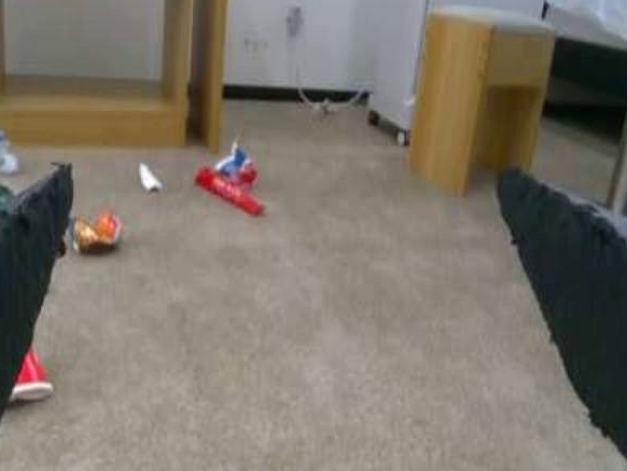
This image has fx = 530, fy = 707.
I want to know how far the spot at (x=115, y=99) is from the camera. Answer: 1.58 m
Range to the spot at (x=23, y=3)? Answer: 1.79 m
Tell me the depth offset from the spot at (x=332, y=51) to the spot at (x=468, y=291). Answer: -1.23 m
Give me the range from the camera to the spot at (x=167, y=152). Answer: 1.55 m
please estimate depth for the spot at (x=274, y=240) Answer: 1.18 m
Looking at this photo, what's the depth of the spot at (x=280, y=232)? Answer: 1.22 m
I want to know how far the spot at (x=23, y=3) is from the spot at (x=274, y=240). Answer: 1.35 m
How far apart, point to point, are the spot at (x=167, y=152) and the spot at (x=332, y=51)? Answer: 1.08 m
